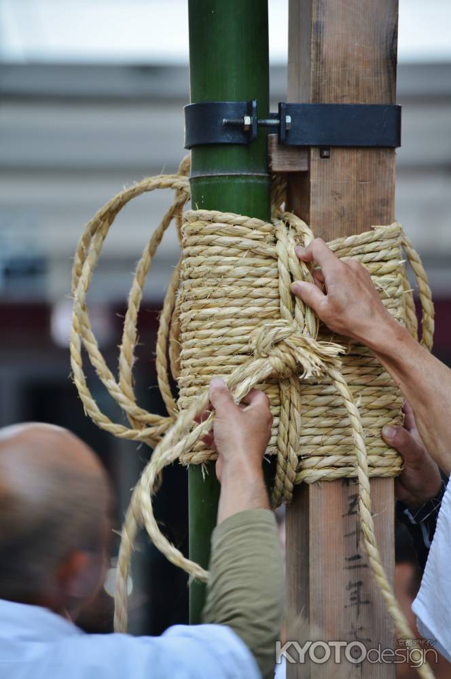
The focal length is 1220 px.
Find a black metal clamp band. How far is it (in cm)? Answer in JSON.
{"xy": [293, 123], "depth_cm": 181.8}
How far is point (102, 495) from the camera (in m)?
1.782
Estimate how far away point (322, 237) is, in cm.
183.0
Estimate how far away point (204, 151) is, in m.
1.842
